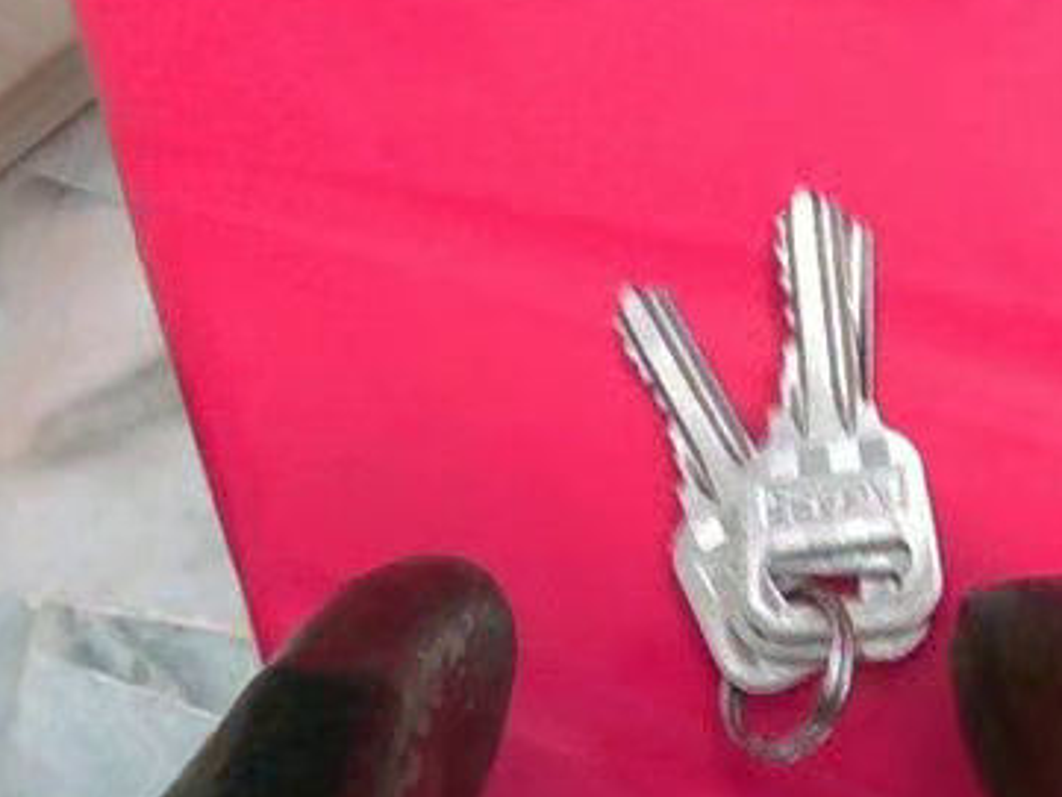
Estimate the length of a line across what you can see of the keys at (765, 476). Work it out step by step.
Actual size ~ 2.4 cm
Endpoints: (682, 496), (911, 442)
Size in pixels = sqrt((911 - 682)**2 + (496 - 442)**2) = 235 px
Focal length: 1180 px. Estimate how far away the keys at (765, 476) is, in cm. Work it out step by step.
Depth = focal length * actual size / size in pixels = 1180 * 2.4 / 235 = 12.1 cm
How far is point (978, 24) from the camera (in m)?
0.132
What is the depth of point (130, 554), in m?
0.734
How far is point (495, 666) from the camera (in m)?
0.095
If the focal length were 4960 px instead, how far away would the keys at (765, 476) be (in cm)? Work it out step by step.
Depth = focal length * actual size / size in pixels = 4960 * 2.4 / 235 = 50.7 cm
